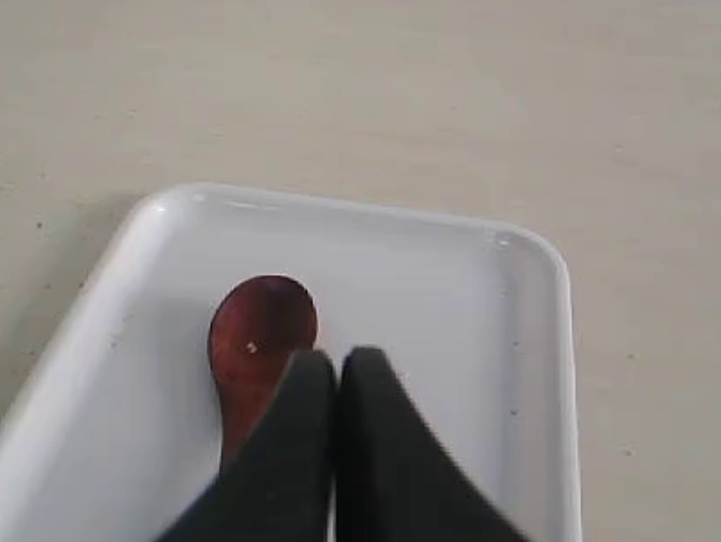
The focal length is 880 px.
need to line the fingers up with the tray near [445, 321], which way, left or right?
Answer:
right
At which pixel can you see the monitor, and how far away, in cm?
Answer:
not in this picture
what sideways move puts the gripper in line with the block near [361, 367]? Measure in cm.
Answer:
not in frame
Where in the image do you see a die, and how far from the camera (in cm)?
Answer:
can't see any die
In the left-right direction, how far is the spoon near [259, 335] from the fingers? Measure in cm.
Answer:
left by 3.2
